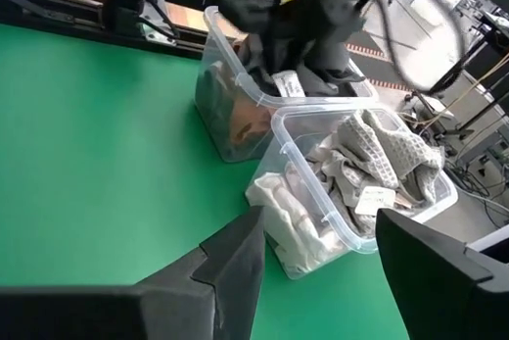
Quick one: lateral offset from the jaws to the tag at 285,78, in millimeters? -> 17 mm left
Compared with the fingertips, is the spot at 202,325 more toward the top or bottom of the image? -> bottom
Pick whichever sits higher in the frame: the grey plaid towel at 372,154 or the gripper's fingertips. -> the grey plaid towel at 372,154
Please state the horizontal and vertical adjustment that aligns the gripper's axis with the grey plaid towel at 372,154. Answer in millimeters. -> 66 mm right; 42 mm down
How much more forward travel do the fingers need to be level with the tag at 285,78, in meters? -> 0.248 m
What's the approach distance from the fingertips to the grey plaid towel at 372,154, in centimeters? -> 18.9 cm
